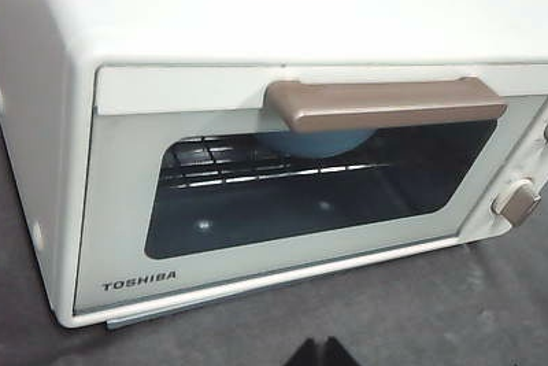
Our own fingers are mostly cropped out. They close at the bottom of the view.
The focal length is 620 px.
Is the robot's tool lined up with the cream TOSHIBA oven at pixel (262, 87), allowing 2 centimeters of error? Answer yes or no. No.
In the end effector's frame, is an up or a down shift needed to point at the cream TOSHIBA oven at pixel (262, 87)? Go up.
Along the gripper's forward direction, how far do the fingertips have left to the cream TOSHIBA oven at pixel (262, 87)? That'd be 174 millimeters.
